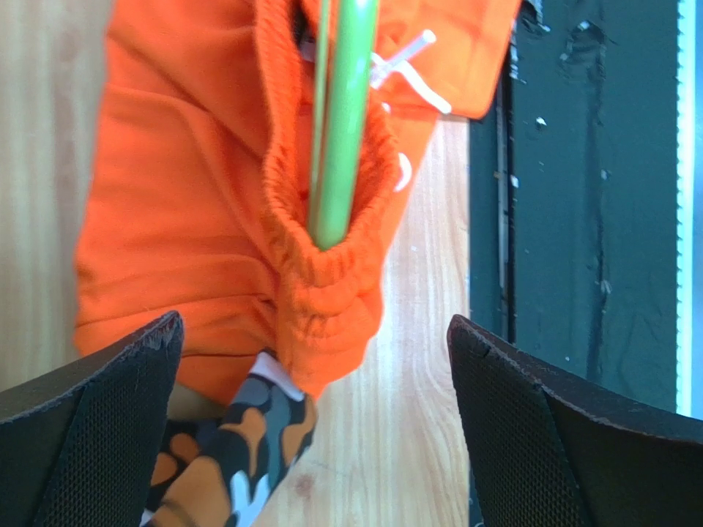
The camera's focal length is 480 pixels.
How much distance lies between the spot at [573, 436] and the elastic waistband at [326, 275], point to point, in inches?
approx 3.9 in
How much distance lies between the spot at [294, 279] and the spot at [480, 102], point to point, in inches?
approx 8.3 in
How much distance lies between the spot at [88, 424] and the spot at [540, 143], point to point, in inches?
approx 12.8 in
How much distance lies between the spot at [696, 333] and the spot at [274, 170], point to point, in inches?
approx 13.2 in
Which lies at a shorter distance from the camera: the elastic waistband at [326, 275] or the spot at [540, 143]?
The elastic waistband at [326, 275], it seems.
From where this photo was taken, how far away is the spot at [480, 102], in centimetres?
Roughly 31.8 cm from the viewpoint.
